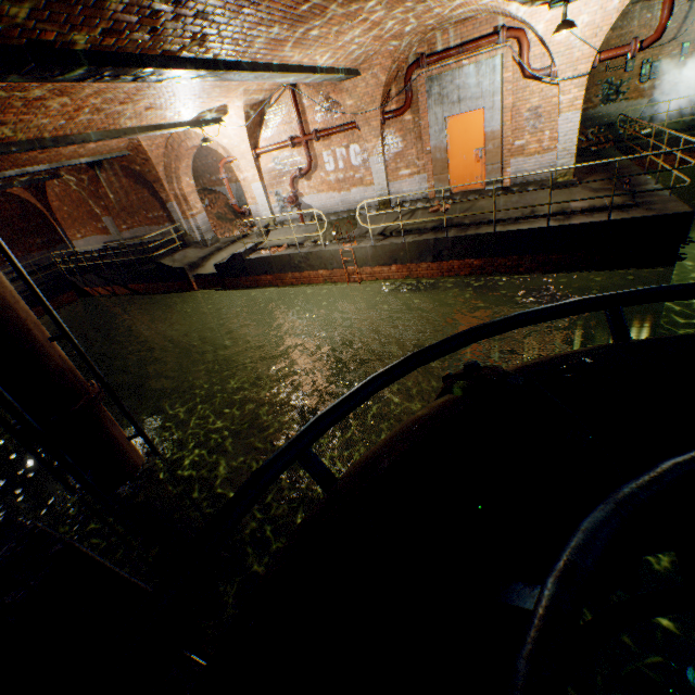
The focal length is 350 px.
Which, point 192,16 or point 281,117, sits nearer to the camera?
point 192,16

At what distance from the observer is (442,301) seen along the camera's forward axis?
11.1 m

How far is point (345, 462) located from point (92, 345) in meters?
17.5

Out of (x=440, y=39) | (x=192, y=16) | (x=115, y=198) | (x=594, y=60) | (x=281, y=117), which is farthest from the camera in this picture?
(x=115, y=198)

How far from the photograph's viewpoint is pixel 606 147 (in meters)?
15.0

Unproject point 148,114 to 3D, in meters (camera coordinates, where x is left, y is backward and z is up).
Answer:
(4.96, -8.66, 5.80)

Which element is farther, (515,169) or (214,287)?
(214,287)

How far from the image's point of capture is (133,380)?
1797 centimetres

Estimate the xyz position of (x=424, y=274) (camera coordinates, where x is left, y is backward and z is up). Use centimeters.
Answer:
(-238, -1079, 228)

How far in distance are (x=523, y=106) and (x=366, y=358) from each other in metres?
8.99

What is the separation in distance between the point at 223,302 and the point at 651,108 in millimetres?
20641

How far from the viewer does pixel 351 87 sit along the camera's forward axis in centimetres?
990

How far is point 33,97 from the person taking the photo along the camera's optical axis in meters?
5.73

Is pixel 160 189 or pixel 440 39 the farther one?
pixel 160 189

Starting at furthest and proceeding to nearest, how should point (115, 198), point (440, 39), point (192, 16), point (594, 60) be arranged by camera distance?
point (115, 198) → point (440, 39) → point (594, 60) → point (192, 16)

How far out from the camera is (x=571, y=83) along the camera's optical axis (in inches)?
338

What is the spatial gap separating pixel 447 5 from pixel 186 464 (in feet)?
47.4

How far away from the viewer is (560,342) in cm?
1034

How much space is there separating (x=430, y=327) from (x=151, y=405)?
12860mm

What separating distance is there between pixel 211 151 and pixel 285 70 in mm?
14813

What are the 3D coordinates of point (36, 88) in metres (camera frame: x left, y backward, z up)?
(4.85, -5.42, 4.04)

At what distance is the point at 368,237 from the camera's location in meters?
11.6

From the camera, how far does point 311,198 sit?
1321 cm
